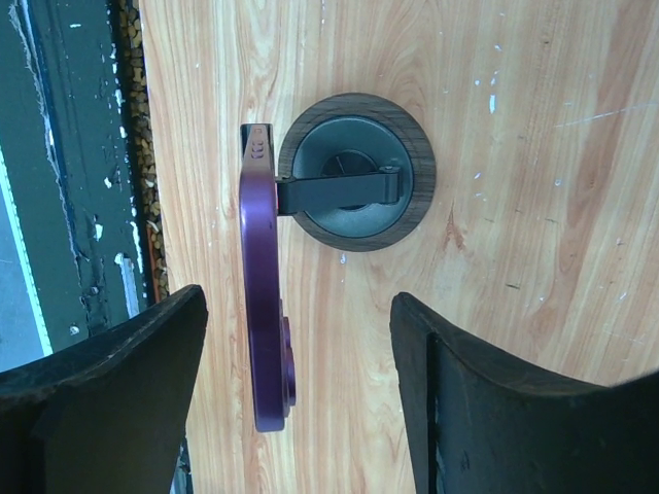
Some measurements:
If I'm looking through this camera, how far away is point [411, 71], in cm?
23.5 centimeters
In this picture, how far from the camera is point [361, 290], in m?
0.293 meters
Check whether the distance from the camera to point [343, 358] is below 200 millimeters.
No
